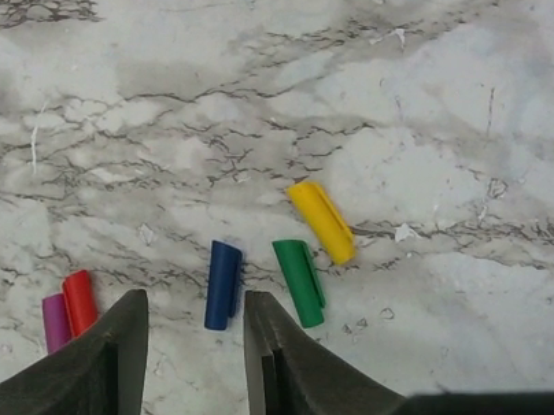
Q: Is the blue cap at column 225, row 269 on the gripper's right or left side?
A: The lateral correction needed for the blue cap at column 225, row 269 is to the right.
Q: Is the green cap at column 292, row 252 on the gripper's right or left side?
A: The lateral correction needed for the green cap at column 292, row 252 is to the right.
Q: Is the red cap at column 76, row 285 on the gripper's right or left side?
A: The lateral correction needed for the red cap at column 76, row 285 is to the left.
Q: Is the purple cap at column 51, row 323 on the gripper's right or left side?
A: The lateral correction needed for the purple cap at column 51, row 323 is to the left.
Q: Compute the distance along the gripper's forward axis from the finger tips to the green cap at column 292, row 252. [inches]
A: Along where the gripper points, the separation between its tips and the green cap at column 292, row 252 is 2.6 inches.
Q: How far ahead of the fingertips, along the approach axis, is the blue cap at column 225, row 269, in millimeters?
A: Along the tool axis, the blue cap at column 225, row 269 sits beyond the tool tip by 66 millimeters.
